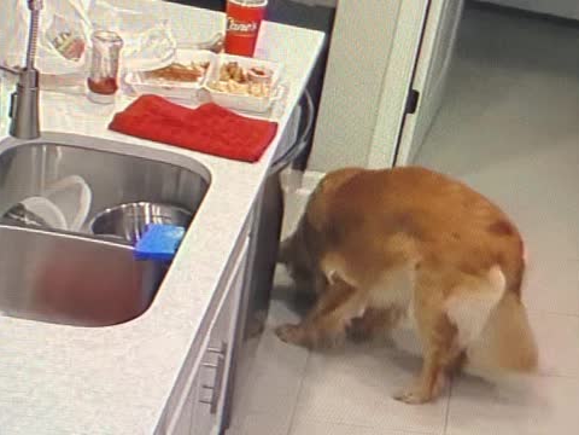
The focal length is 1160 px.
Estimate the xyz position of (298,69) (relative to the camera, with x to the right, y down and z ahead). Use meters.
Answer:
(0.02, -0.30, 2.37)

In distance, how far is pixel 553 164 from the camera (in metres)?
3.96

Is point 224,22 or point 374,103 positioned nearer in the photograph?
point 224,22

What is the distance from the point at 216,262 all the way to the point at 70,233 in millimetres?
255

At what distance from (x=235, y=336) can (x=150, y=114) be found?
0.54m

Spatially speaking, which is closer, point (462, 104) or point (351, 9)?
point (351, 9)

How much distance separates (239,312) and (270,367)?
577 millimetres

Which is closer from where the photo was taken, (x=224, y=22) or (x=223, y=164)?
(x=223, y=164)

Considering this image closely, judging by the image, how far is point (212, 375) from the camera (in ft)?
6.64

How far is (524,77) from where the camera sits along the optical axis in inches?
179

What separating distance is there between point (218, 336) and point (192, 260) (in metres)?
0.35

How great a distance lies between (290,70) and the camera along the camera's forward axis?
236 cm

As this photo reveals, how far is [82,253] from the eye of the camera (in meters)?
1.82

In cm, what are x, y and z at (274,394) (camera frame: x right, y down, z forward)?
(-4, 42, 278)

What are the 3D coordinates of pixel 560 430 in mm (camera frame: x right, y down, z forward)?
(650, 511, 2774)

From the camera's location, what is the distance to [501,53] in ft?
15.6

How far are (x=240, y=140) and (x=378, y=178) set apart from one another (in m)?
0.81

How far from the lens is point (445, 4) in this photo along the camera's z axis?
3.35 m

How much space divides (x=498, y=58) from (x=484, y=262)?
7.39ft

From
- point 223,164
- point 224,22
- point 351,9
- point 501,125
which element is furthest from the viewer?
point 501,125

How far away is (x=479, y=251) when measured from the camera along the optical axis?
8.60 ft

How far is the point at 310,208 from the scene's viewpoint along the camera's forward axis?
2.87 meters

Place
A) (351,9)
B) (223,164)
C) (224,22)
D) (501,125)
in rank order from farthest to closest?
(501,125), (351,9), (224,22), (223,164)
